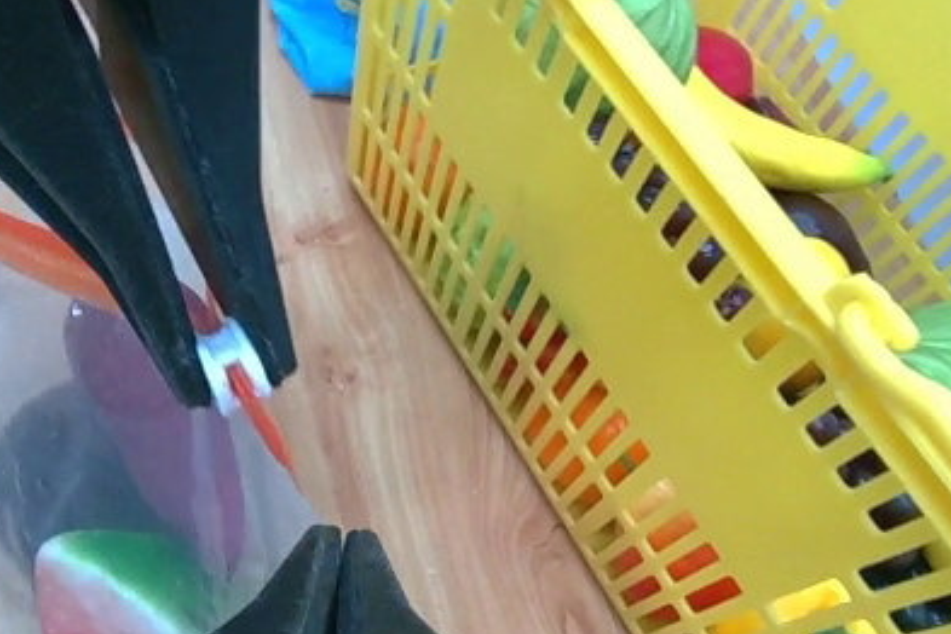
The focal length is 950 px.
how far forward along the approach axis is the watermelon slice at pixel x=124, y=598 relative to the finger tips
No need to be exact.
Roughly 0.04 meters ahead of the tips.
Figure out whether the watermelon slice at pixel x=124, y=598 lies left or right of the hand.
The watermelon slice at pixel x=124, y=598? left.
